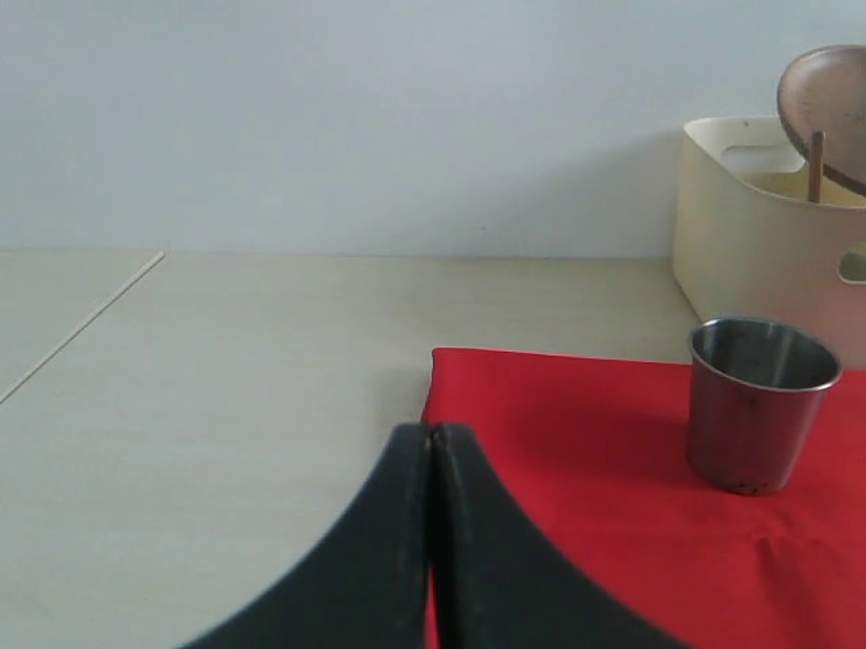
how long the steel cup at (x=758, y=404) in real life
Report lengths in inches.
3.7 inches
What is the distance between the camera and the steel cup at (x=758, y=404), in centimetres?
33.6 centimetres
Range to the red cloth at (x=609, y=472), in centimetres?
38.0 centimetres
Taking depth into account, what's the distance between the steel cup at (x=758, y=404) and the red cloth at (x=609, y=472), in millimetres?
89 millimetres
